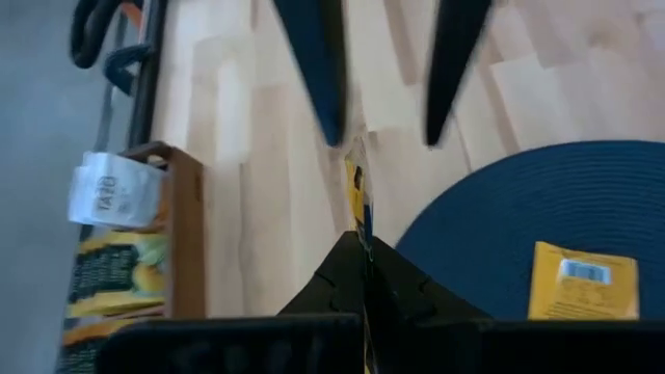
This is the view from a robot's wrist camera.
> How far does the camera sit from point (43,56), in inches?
The distance between the lens and point (43,56) is 81.7in.
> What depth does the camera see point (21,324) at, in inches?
In this image, the depth of point (21,324) is roughly 57.1in.
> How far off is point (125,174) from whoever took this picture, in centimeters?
From where the picture was taken, point (125,174) is about 32.0cm away.
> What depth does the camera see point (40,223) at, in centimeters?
The depth of point (40,223) is 162.6cm.
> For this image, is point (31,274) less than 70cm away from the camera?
No
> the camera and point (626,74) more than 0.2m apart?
Yes
